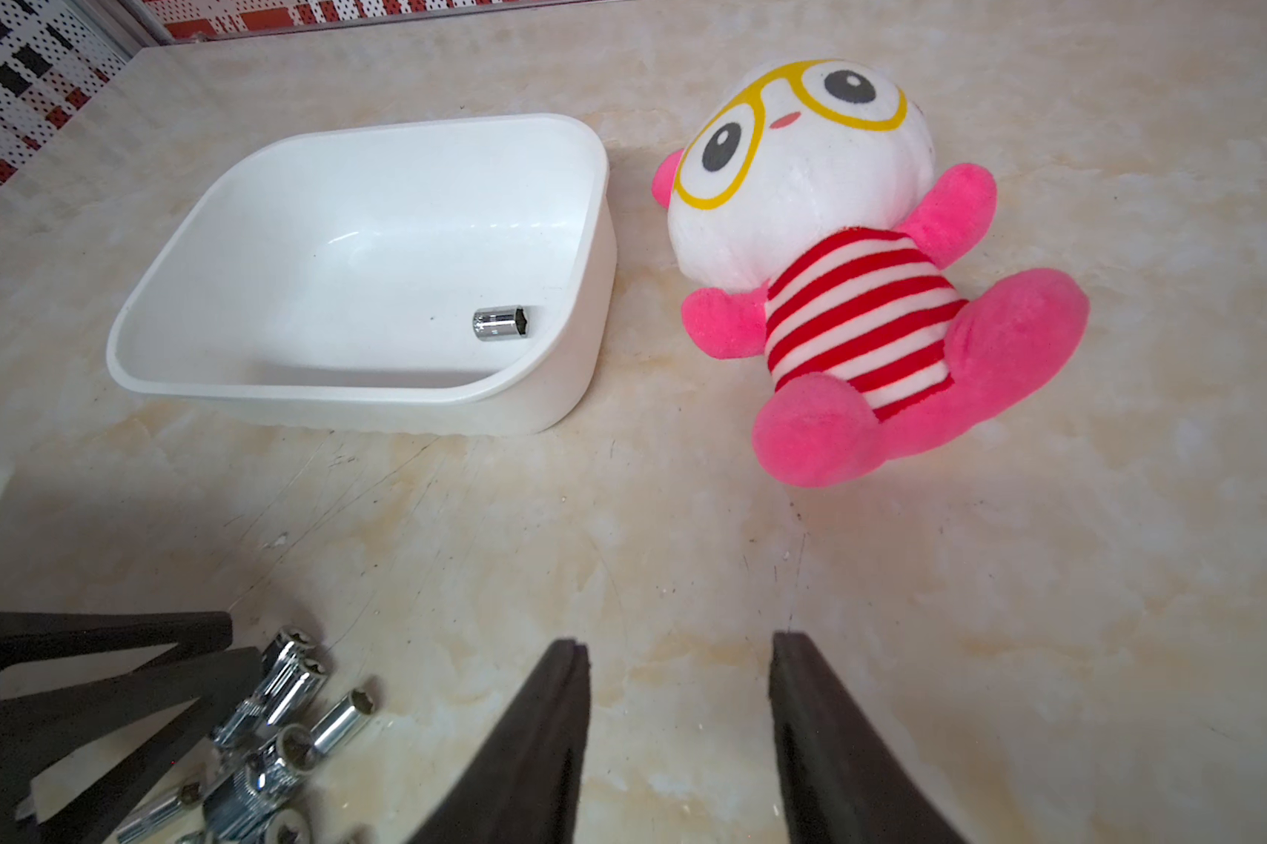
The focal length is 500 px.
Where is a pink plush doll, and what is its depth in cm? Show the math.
Location: (809, 224)
Endpoints: (751, 74), (955, 436)
Apparent span = √((955 − 751)² + (436 − 74)²) = 416 px
Physical span ≈ 17.1 cm
Depth = focal length × physical span ÷ apparent span = 500 × 17.1 ÷ 416 = 20.6 cm
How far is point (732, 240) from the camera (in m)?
0.222
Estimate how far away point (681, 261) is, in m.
0.250
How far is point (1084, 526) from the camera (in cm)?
20.2
